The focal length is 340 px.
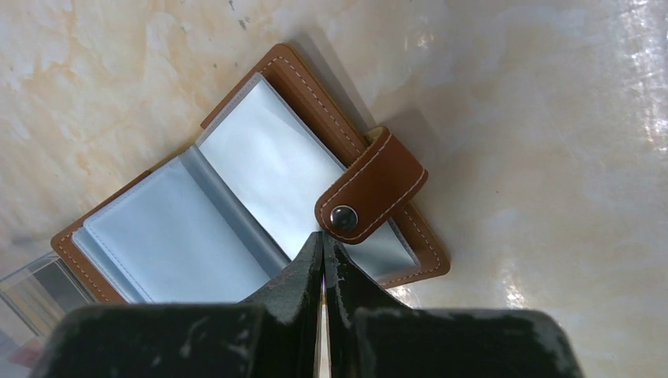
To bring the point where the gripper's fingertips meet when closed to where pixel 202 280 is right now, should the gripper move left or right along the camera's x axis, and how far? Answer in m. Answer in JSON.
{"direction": "left", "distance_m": 0.059}

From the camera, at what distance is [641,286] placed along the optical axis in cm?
10.8

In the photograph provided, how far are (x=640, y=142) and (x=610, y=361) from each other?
88 mm

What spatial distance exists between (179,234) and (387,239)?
9.6cm

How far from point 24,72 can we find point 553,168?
0.262 metres

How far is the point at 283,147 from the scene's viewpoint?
0.427ft

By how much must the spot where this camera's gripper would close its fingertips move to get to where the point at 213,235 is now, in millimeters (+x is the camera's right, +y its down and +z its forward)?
(-52, 0, 9)

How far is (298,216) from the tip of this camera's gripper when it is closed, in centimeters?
1.6

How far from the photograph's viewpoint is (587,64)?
0.087m

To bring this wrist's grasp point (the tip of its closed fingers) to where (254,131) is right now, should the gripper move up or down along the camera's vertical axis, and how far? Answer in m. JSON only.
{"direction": "up", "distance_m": 0.044}

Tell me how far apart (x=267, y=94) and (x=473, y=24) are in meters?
0.070

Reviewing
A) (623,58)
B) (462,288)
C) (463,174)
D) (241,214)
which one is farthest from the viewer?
(241,214)

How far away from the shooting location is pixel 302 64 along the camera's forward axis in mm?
116

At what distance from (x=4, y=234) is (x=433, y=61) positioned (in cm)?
43.3

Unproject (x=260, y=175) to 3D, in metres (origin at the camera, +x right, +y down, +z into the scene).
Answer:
(-0.031, -0.007, 0.143)

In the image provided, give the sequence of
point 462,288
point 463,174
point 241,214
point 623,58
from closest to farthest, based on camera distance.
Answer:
point 623,58 < point 463,174 < point 462,288 < point 241,214

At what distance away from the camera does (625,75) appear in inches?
3.33

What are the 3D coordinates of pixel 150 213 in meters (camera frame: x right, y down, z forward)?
(-0.085, 0.010, 0.156)

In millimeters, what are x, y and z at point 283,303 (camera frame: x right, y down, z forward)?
(-11, 25, 75)

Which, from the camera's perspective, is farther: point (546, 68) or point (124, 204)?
point (124, 204)

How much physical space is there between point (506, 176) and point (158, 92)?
148 millimetres

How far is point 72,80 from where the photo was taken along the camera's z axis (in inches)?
6.90

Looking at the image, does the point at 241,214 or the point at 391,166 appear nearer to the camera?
the point at 391,166

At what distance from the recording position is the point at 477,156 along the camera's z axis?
0.109 meters

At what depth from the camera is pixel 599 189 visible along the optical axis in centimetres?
9.9

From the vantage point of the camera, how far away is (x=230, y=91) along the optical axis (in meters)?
0.135
